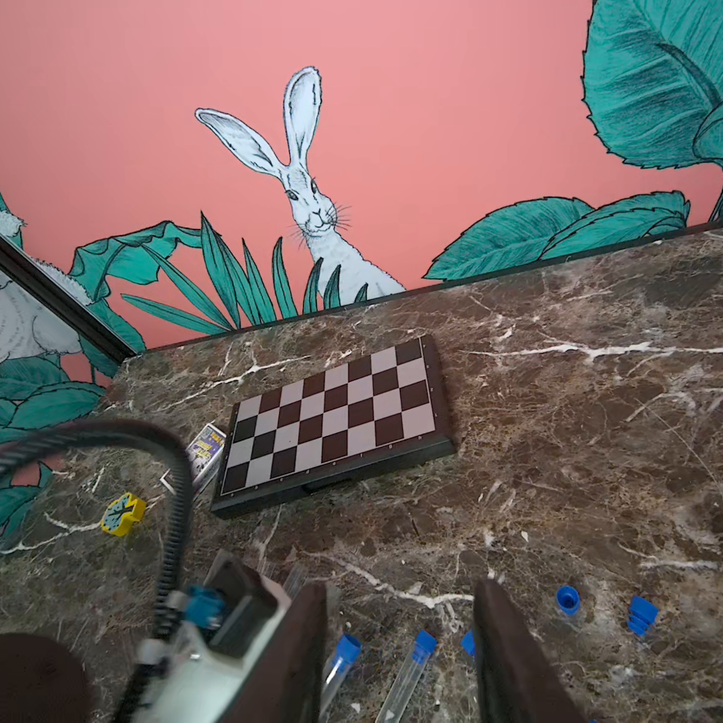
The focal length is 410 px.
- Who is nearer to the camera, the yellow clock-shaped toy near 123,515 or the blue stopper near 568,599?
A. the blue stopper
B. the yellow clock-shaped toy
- A
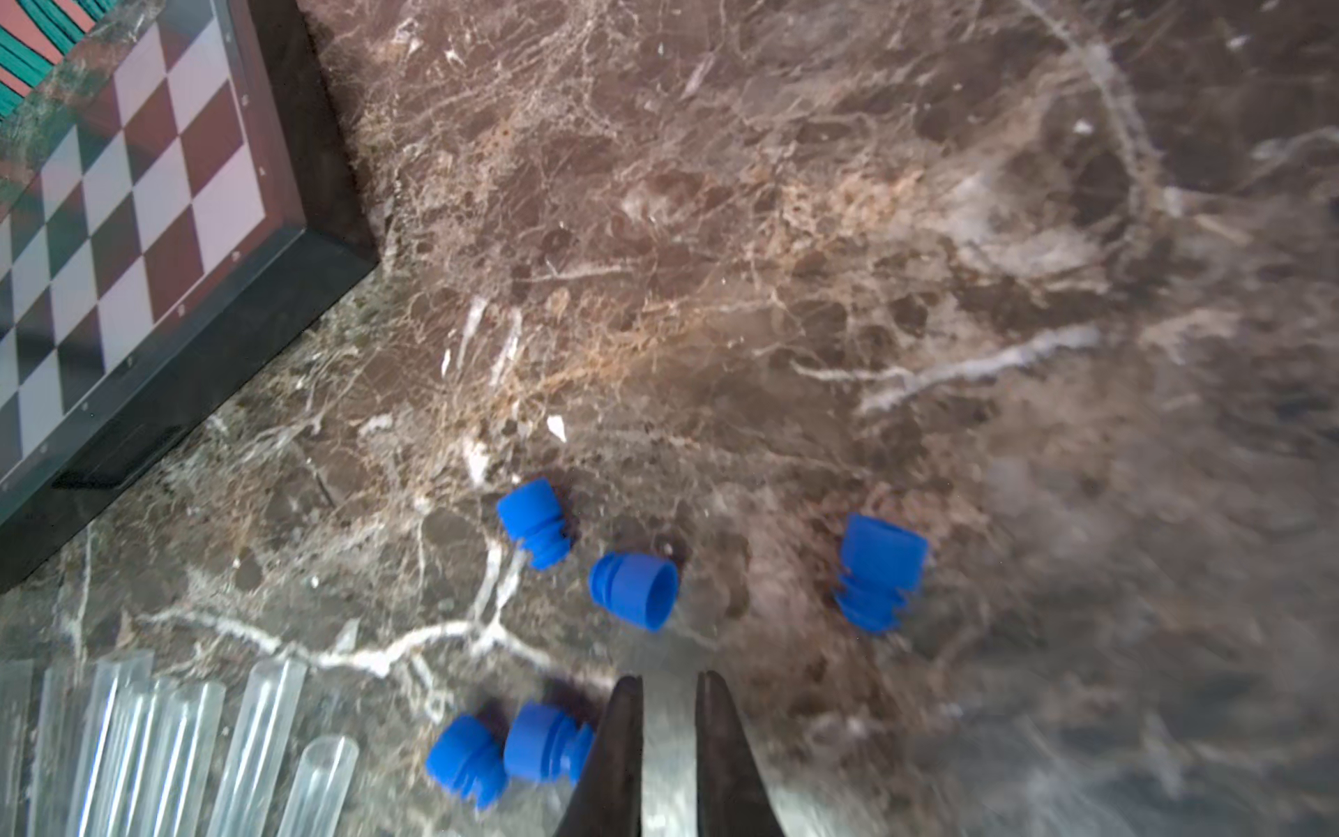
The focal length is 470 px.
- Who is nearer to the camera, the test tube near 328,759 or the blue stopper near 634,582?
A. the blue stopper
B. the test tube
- A
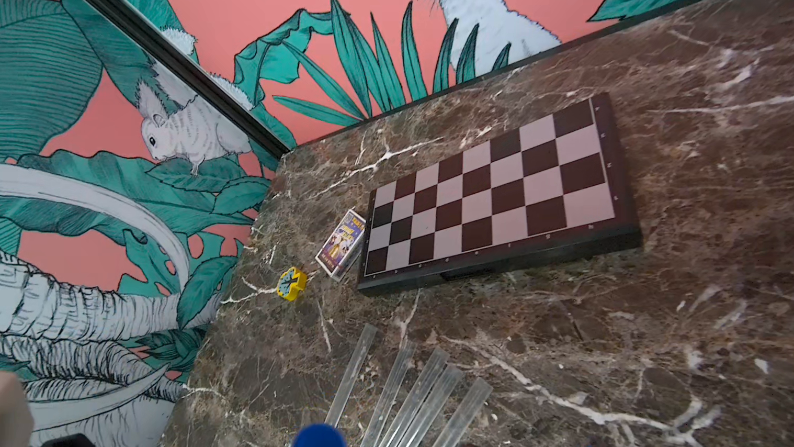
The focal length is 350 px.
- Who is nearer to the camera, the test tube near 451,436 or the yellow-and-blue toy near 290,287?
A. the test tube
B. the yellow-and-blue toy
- A
